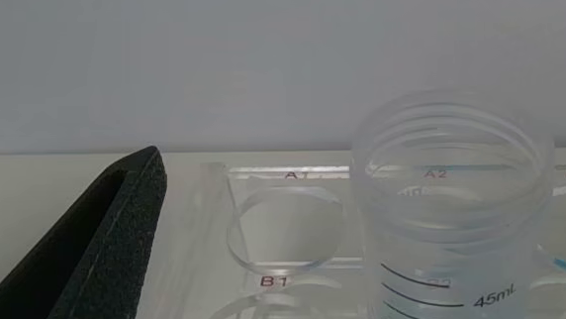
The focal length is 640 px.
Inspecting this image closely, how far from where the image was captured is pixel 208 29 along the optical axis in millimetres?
265

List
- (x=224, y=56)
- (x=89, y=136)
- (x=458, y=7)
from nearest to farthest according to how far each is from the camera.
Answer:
(x=458, y=7), (x=224, y=56), (x=89, y=136)

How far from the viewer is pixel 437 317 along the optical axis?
0.10 metres

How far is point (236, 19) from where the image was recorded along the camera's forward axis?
10.24 inches

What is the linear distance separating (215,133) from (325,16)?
0.272 feet

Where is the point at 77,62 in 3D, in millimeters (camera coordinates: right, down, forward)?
(-86, -41, 289)

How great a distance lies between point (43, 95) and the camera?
30.5 centimetres

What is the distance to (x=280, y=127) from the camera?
0.965 ft

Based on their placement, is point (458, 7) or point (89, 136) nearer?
point (458, 7)

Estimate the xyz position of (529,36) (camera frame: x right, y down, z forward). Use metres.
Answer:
(0.097, -0.049, 0.242)

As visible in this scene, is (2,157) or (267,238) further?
(2,157)

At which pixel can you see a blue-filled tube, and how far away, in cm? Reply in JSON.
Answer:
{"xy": [448, 307], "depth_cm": 9.3}

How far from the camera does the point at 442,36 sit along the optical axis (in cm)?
24.9

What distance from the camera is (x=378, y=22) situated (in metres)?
0.25

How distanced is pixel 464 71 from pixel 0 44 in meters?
0.20

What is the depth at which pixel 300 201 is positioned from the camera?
0.26 metres

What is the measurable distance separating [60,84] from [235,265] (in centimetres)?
11.9
